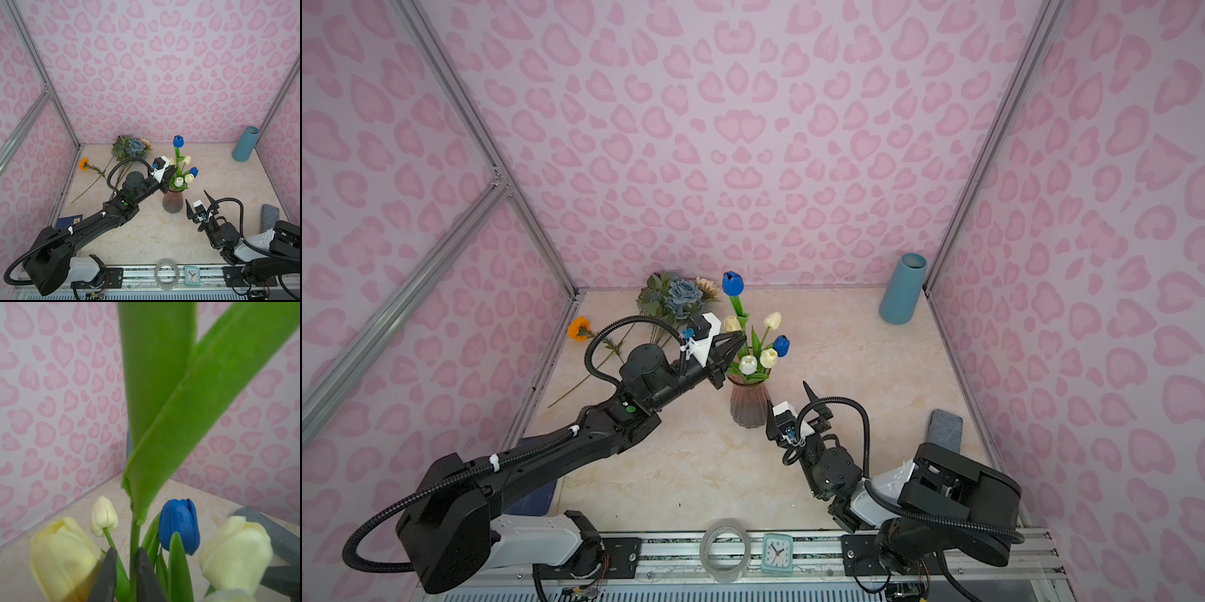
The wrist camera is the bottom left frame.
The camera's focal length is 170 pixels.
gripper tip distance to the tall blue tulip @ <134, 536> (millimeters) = 12
